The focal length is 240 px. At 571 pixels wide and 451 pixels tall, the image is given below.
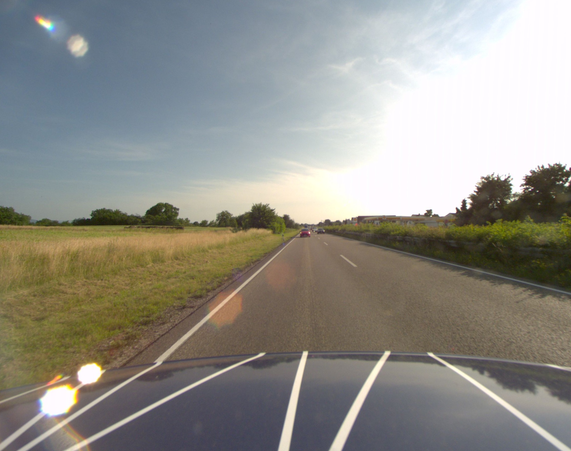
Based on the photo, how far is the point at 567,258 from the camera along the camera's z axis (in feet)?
17.9

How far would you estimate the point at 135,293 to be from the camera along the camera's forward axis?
303 inches

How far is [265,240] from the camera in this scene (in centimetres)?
3335

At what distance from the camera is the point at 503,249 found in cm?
735

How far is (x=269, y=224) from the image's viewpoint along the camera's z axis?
55.2m

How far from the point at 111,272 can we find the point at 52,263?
6.31ft

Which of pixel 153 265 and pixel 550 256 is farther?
pixel 153 265

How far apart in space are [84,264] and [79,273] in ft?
3.21

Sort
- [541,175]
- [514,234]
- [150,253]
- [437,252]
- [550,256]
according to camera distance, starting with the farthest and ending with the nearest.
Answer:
1. [541,175]
2. [150,253]
3. [437,252]
4. [514,234]
5. [550,256]

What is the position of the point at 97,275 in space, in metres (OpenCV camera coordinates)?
(-6.08, 1.63, 8.44)

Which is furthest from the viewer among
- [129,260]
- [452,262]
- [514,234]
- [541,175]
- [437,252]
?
[541,175]

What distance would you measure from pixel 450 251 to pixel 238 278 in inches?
376

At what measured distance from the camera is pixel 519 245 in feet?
23.3

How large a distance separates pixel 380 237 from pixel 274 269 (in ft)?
47.1

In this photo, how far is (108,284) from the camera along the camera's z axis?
8145mm

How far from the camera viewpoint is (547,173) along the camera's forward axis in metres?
23.8

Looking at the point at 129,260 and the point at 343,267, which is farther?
the point at 129,260

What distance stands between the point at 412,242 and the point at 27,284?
55.8ft

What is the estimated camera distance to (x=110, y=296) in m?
7.24

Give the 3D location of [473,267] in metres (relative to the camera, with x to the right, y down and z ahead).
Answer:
(6.69, 1.52, 8.06)

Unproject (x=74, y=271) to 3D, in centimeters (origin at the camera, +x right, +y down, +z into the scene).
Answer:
(-757, 167, 945)

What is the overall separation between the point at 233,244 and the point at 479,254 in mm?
18509

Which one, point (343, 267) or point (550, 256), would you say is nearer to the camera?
point (550, 256)
